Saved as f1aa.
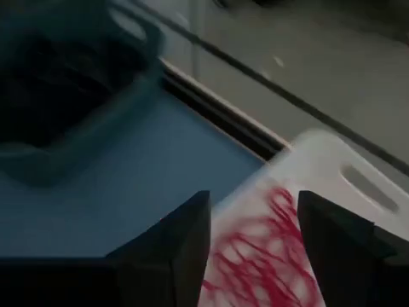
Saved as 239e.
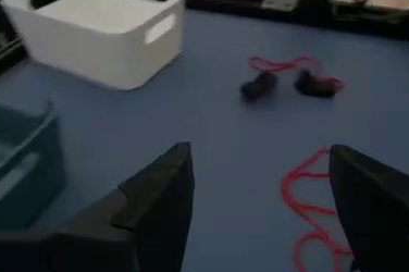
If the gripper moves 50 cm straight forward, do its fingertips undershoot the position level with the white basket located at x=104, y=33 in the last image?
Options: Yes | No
No
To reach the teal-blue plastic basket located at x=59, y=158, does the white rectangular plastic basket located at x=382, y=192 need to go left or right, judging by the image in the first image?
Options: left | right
left
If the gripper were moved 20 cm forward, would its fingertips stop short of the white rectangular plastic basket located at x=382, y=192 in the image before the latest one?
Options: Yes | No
No
